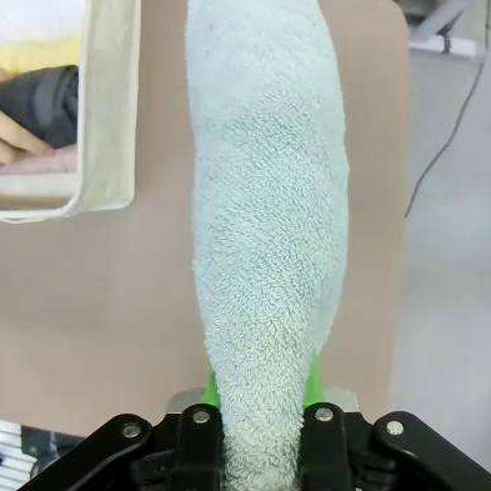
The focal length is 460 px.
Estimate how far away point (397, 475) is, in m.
0.092
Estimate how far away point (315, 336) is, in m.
0.119
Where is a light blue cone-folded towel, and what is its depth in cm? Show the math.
Location: (262, 79)
Endpoints: (195, 240), (346, 235)
Apparent size = sqrt((346 - 195)**2 + (240 - 235)**2) = 151 px
True size ~ 4.4 cm
Depth = focal length * true size / apparent size = 460 * 4.4 / 151 = 13.4 cm
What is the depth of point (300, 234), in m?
0.121
